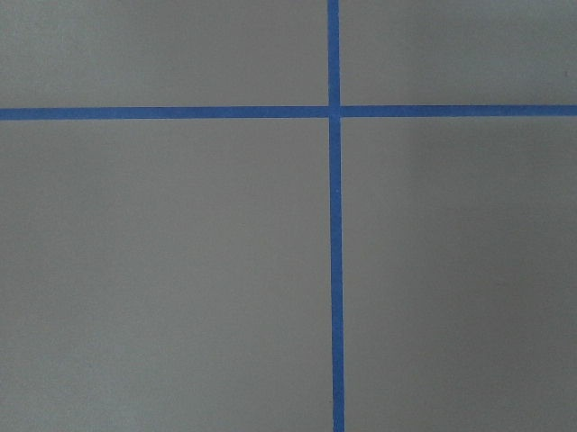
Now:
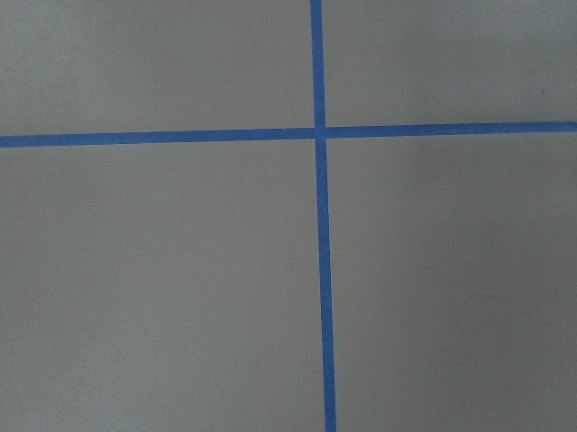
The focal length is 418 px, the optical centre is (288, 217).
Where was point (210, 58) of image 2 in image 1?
[222, 32]
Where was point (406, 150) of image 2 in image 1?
[422, 132]
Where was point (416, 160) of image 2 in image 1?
[432, 142]
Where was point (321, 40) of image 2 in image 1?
[337, 15]
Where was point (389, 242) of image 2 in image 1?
[403, 226]
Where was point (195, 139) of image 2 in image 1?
[205, 115]
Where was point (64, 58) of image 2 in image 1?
[70, 28]
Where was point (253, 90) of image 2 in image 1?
[266, 66]
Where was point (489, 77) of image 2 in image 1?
[508, 58]
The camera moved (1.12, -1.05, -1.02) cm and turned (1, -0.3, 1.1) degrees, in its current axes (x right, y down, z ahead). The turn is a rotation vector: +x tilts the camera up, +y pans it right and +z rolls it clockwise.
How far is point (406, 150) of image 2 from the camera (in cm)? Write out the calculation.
In image 1: (422, 132)
Lens distortion: small
With the camera's turn undone = (422, 132) rotated by (-1, 0.3, -1.1) degrees = (422, 137)
Parallax in x = 422 − 406 = 16 px
Pixels from centre = 422 − 288 = 134 px
Depth = (focal length × move right − pixels from centre × move ahead) ÷ parallax = (418 × 1.12 − 134 × (-1.02)) ÷ 16 = (468.16 − (-136.68)) ÷ 16 = 604.84 ÷ 16 = 37.8 cm
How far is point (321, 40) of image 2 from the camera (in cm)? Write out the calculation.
In image 1: (337, 15)
Lens distortion: small
With the camera's turn undone = (337, 15) rotated by (-1, 0.3, -1.1) degrees = (335, 23)
Parallax in y = 23 − 40 = -17 px
Pixels from centre = 23 − 217 = -194 px
Depth = (focal length × move down − pixels from centre × move ahead) ÷ parallax = (418 × (-1.05) − (-194) × (-1.02)) ÷ (-17) = (-438.9 − 197.88) ÷ (-17) = -636.78 ÷ (-17) = 37.5 cm
